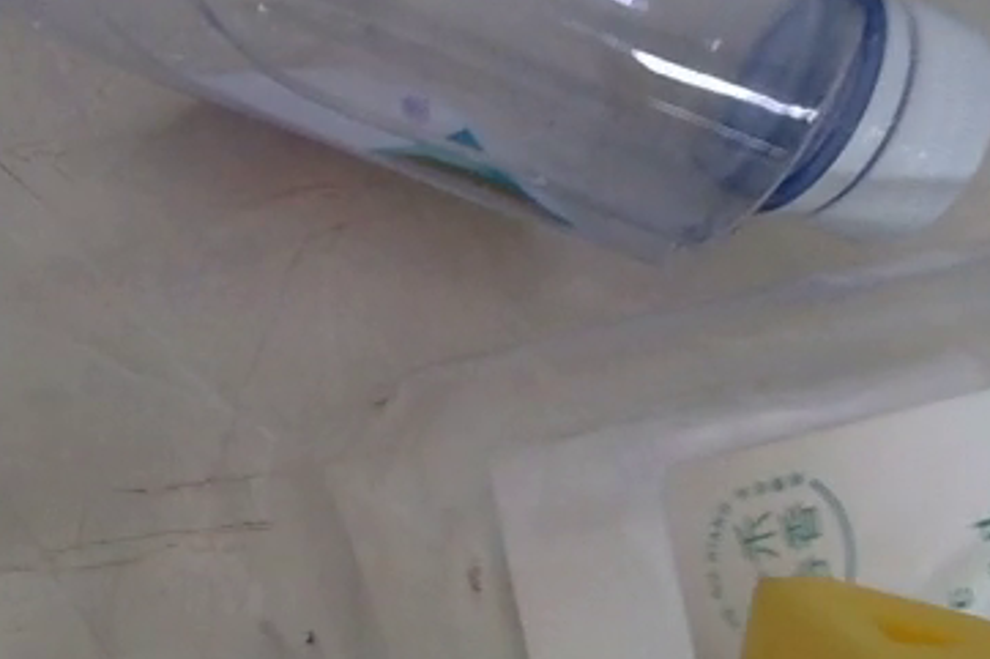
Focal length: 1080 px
Prompt: Relative to the white cap at (x=928, y=121), is steering to the left a move away from or toward it?
Response: away from

Prompt: Pushed sideways the short way to the frame's border, which border does the white cap at (x=928, y=121) hit, left or right?
Response: right

